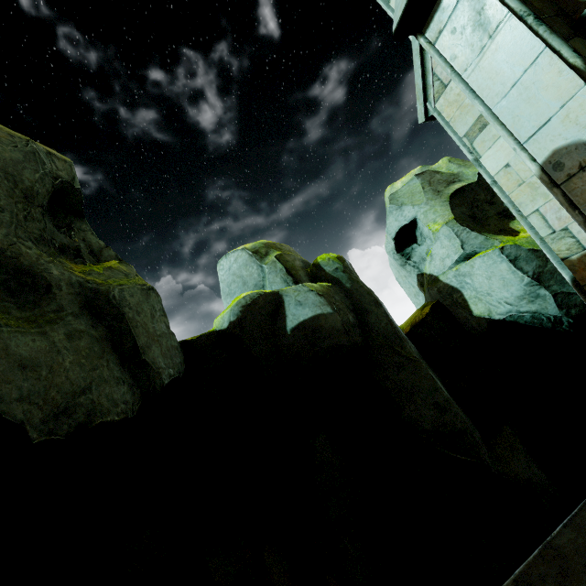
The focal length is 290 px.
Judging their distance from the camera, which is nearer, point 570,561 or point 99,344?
point 570,561

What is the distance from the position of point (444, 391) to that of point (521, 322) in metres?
2.14

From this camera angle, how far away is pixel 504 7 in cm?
290

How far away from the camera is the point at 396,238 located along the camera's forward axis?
821 centimetres

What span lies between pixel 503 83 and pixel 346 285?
4016mm

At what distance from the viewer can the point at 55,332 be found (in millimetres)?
3014

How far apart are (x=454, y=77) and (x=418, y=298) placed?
679 cm

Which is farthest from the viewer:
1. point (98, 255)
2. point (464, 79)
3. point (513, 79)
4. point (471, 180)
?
point (471, 180)

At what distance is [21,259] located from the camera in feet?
10.2

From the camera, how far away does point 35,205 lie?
139 inches

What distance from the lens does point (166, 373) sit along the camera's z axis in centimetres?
415

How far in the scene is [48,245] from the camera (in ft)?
11.8

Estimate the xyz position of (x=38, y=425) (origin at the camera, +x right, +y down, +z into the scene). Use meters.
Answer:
(-2.18, 1.13, 2.51)

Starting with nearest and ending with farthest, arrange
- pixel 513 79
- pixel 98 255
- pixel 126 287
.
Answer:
pixel 513 79, pixel 126 287, pixel 98 255

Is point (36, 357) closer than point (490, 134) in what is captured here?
Yes

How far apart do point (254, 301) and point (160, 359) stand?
2.01 meters

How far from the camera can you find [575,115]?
106 inches

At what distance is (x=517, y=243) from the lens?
573 centimetres

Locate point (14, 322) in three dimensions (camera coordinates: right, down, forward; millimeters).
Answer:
(-2613, 279, 2746)

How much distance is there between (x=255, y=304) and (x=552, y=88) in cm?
480

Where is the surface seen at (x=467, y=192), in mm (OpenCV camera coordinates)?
(4430, -2546, 7441)

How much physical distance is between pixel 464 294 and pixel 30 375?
7164 mm

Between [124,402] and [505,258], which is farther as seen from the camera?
[505,258]
